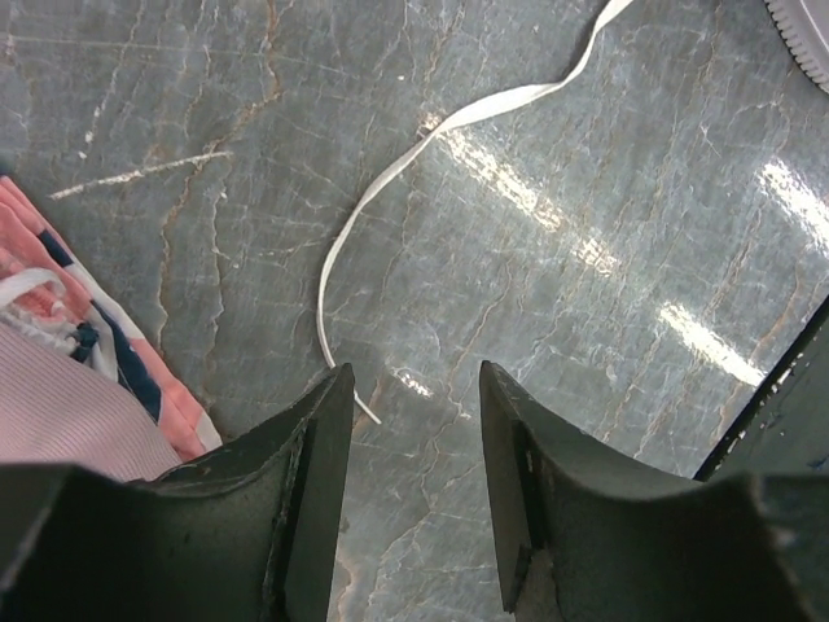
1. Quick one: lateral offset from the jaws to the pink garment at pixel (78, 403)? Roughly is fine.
12 centimetres left.
